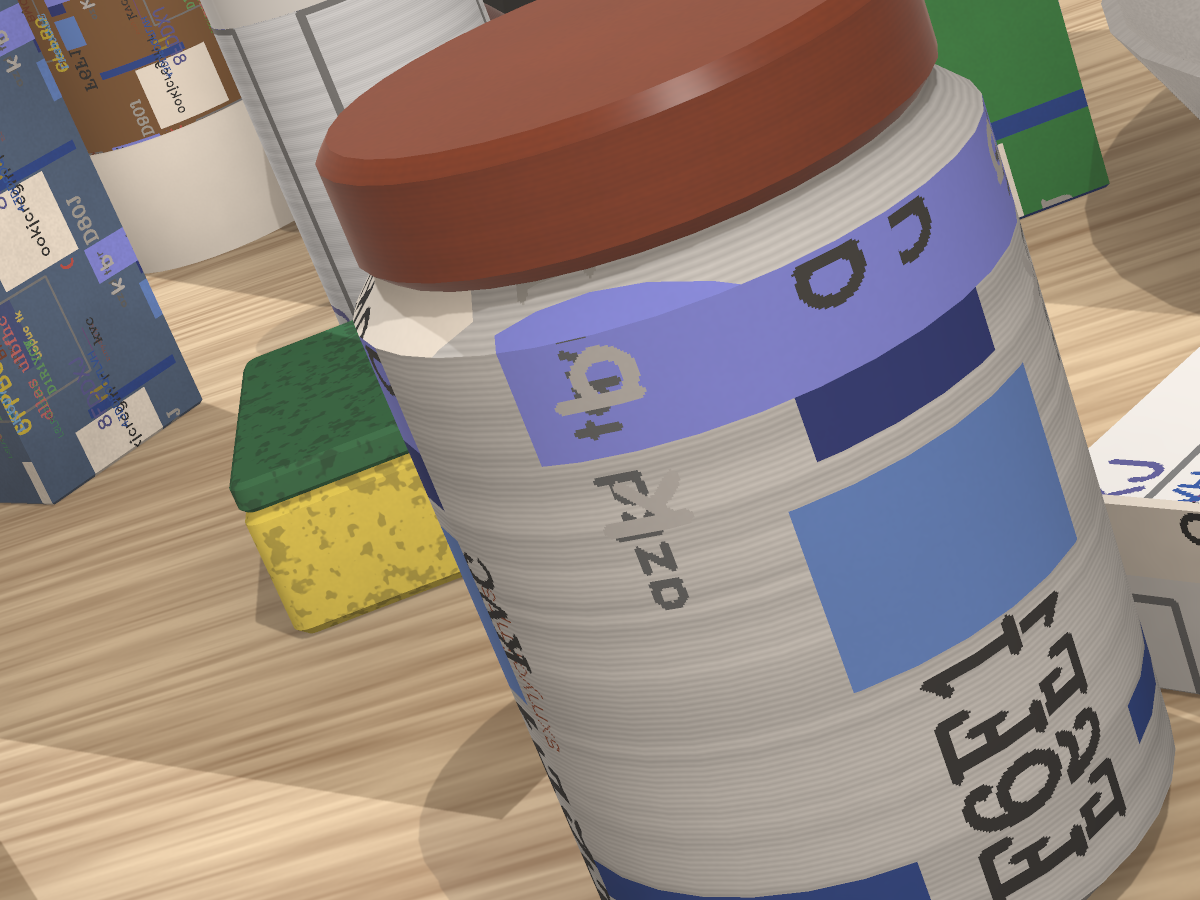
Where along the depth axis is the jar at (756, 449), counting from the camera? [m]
Around 0.221 m
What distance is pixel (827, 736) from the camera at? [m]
Around 0.234 m
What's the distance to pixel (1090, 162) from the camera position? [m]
Around 0.460 m
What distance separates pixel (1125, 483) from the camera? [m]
Around 0.281 m
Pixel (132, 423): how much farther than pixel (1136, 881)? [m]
Around 0.276 m
